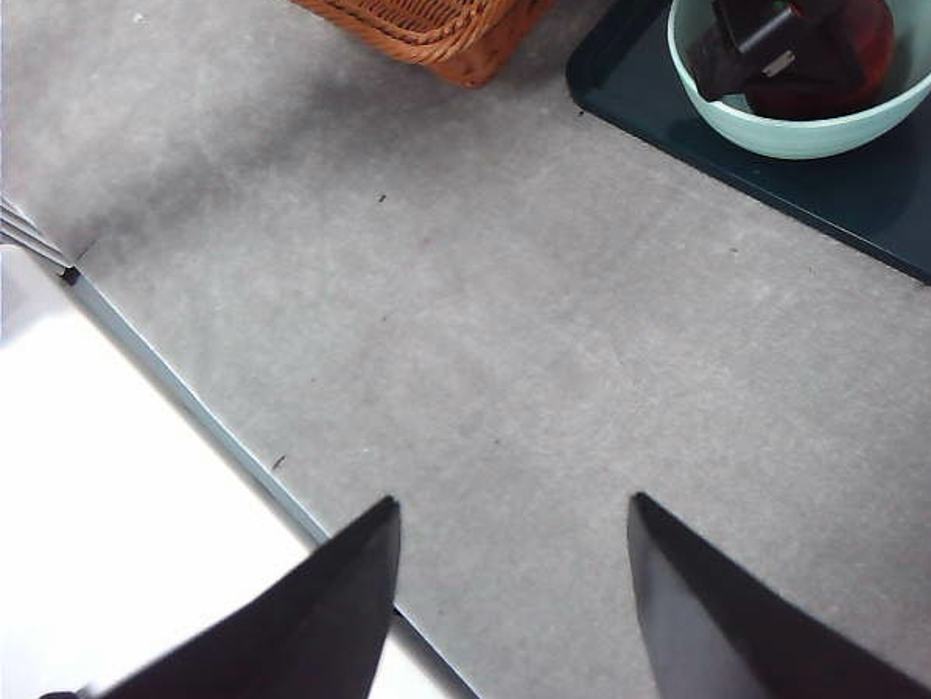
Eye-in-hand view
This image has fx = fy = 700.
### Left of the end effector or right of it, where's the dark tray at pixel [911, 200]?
right

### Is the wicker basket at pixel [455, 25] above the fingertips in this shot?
yes

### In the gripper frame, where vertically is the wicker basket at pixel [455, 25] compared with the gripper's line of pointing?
up 9.5 cm

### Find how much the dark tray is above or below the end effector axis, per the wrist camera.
up 2.1 cm

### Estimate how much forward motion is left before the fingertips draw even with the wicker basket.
27.6 cm

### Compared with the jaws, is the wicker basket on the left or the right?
left

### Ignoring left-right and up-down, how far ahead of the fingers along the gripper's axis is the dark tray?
21.1 cm

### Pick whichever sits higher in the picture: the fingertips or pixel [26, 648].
the fingertips

